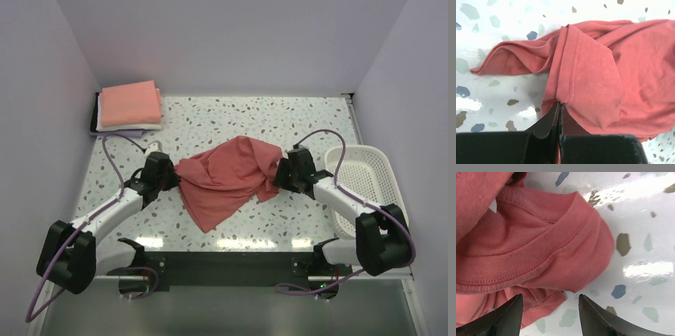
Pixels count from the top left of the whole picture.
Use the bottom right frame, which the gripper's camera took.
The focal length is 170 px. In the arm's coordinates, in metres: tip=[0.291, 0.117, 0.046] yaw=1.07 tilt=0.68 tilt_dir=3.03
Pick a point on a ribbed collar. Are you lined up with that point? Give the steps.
Ribbed collar: at (518, 258)
Spot straight below the gripper: (559, 288)
Offset right in the image: about -0.022 m
Offset up in the image: about 0.036 m
Image right, in the arm's axes = (cos(yaw), sin(yaw)) = (cos(1.07), sin(1.07)) = (0.480, 0.877)
Image up, in the arm's axes = (-sin(yaw), cos(yaw)) = (-0.877, 0.480)
Move = offset right * image right + offset up * image up = -0.022 * (0.480, 0.877) + 0.036 * (-0.877, 0.480) = (-0.042, -0.002) m
Goal = tip + move = (0.291, 0.117) + (-0.042, -0.002) = (0.249, 0.115) m
Distance to move = sqrt((-0.042)^2 + (-0.002)^2) = 0.042 m
Lined up (within 0.02 m)? 0.042 >= 0.02, so no
